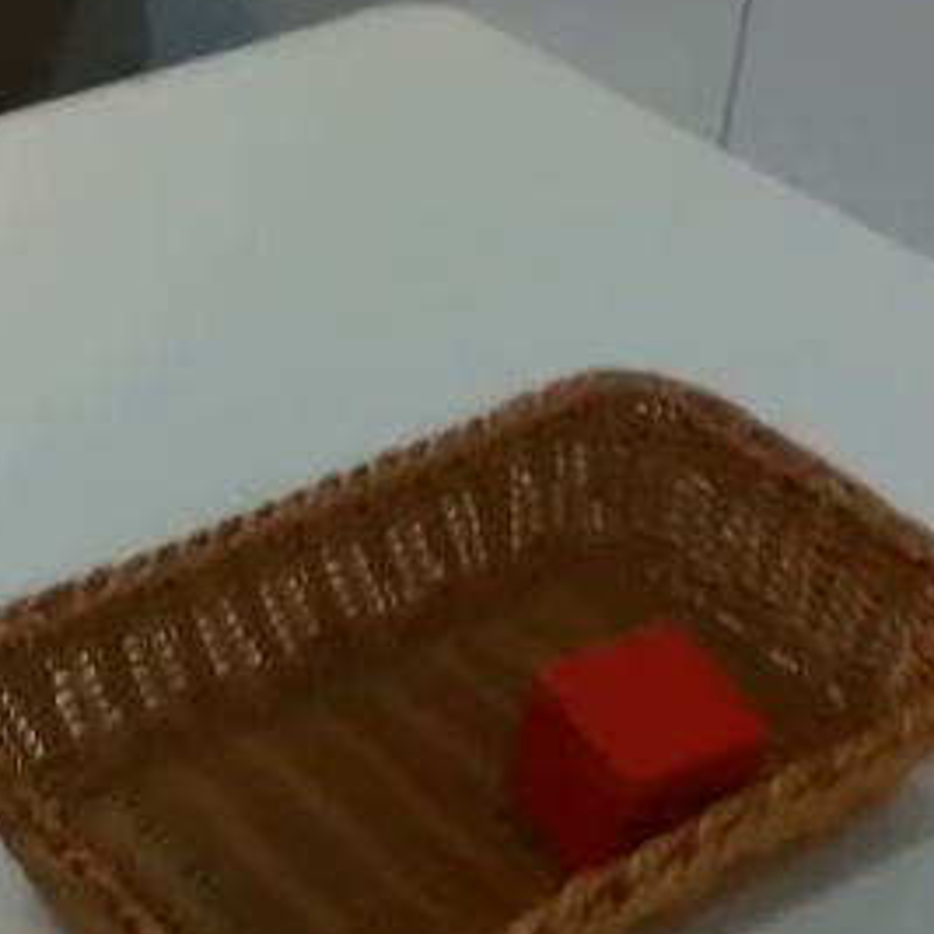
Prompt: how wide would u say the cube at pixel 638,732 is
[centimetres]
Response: Around 7 centimetres.

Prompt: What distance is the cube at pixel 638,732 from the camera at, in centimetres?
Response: Around 57 centimetres.

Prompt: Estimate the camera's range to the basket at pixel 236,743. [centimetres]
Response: Around 65 centimetres.

